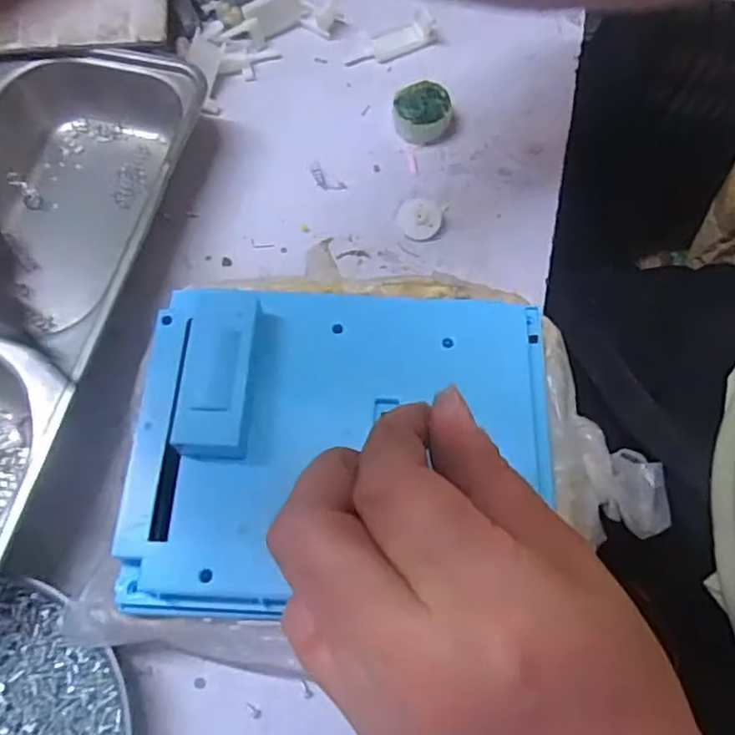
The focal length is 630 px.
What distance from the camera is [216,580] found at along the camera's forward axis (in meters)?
0.214

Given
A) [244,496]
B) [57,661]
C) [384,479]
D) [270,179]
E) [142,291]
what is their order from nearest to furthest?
[384,479] < [244,496] < [57,661] < [142,291] < [270,179]

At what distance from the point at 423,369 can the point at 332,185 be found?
0.153 meters

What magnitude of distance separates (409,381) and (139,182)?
0.662 feet

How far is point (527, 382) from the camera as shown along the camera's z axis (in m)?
0.256

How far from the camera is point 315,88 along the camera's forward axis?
0.376 metres

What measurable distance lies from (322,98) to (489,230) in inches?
5.14

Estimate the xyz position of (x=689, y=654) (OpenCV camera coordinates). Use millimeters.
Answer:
(161, 144, 314)

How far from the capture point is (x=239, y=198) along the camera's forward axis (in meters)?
0.348

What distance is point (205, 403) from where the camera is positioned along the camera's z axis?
22.2cm

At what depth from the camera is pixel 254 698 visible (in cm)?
25.5

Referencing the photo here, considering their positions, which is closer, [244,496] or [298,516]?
[298,516]

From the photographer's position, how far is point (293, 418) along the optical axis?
9.34 inches

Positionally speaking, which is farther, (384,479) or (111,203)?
(111,203)

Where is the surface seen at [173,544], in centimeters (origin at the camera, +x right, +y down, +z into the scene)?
(-6.8, 6.2, 21.9)

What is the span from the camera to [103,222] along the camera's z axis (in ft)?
1.105

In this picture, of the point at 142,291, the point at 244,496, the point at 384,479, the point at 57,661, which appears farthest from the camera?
the point at 142,291

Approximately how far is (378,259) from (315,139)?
0.089m

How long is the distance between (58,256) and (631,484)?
0.298 m

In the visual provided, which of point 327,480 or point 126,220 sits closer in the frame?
point 327,480

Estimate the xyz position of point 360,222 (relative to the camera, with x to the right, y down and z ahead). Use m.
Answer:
(-0.004, -0.079, 0.341)

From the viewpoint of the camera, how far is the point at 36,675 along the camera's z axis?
0.250m

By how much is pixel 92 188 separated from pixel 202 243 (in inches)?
2.83
